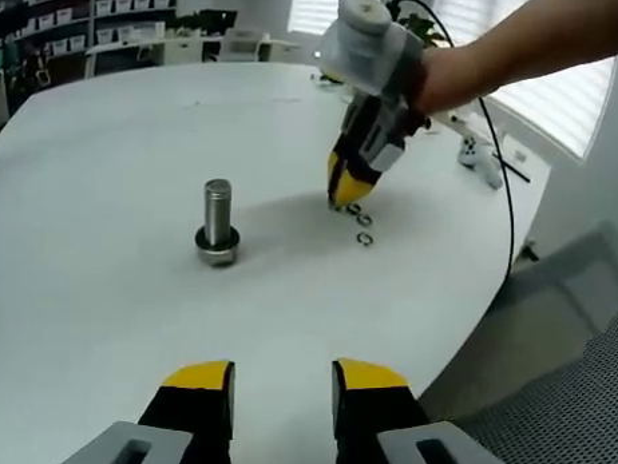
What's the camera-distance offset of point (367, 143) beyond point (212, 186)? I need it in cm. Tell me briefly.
Point (367, 143) sits 5.9 cm further back.
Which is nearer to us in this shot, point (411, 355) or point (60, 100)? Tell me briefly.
Point (411, 355) is in front.
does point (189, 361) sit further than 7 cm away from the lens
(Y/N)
Y.
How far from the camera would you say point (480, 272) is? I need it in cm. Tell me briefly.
Roughly 29.0 cm from the viewpoint.
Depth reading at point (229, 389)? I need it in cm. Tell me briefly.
Estimated at 8.4 cm.
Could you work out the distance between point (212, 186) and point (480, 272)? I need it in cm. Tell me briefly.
I get 30.2 cm.
